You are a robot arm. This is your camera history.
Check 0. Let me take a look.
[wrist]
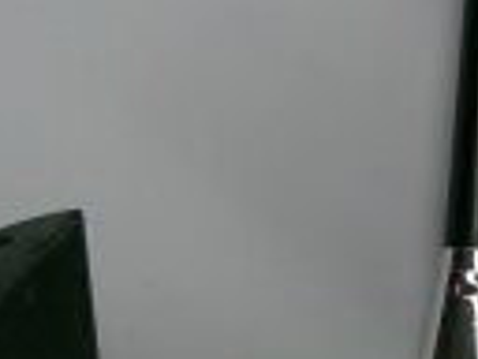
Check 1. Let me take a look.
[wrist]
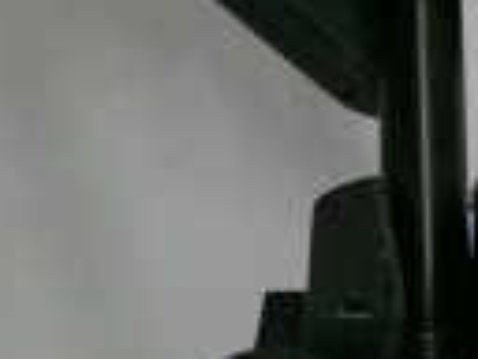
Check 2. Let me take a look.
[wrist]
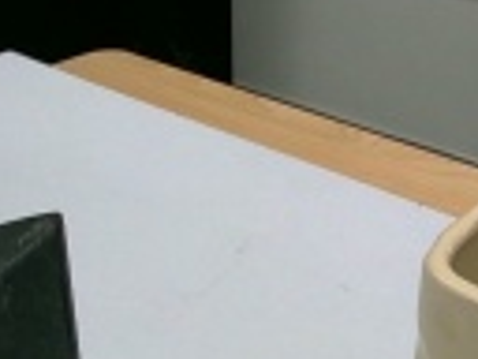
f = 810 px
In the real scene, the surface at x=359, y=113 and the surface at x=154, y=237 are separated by 1.414 meters, point to point.
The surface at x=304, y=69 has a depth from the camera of 1.873 meters.
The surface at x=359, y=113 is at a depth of 1.805 meters.
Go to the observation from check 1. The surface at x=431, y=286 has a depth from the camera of 0.086 meters.
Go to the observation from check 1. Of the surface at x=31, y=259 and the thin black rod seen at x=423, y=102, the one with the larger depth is the surface at x=31, y=259.
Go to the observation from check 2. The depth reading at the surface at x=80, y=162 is 0.523 meters.
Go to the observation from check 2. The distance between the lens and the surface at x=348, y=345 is 0.349 meters.
